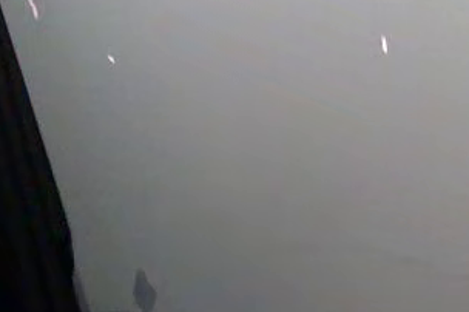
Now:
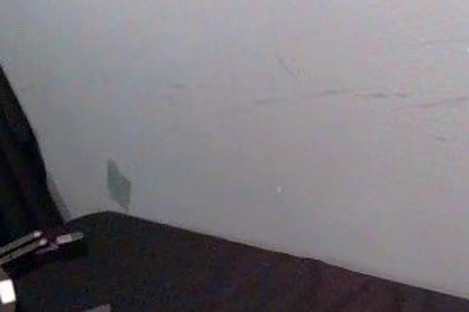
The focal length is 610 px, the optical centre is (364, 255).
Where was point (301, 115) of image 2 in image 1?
[333, 263]
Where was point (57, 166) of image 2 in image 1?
[86, 264]
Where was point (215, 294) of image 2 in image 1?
out of view
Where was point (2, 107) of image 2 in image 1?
[45, 206]
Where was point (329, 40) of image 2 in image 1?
[368, 207]
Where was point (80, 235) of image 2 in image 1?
out of view
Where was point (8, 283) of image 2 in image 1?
out of view
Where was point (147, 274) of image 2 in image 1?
out of view
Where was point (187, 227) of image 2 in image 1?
out of view
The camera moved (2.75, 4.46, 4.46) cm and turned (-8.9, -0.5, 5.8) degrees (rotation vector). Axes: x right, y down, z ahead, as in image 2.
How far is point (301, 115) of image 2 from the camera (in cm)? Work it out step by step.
Same point in image 1: (333, 263)
Lens distortion: small
Without the rotation = (333, 263) rotated by (8.9, 0.5, -5.8) degrees = (334, 171)
Disparity in y = 171 - 115 = 56 px
Pixels from centre = 171 - 255 = -84 px
Depth = (focal length * move down - pixels from centre * move ahead) / disparity = (610 * 4.46 - (-84) * 4.46) / 56 = (2720.6 - (-374.64)) / 56 = 3095.24 / 56 = 55.3 cm
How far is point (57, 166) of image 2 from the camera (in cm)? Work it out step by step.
Same point in image 1: (86, 264)
Lens distortion: small
Without the rotation = (86, 264) rotated by (8.9, 0.5, -5.8) degrees = (88, 197)
Disparity in x = 88 - 57 = 31 px
Pixels from centre = 88 - 364 = -276 px
Depth = (focal length * move right - pixels from centre * move ahead) / disparity = (610 * 2.75 - (-276) * 4.46) / 31 = (1677.5 - (-1230.96)) / 31 = 2908.46 / 31 = 93.8 cm
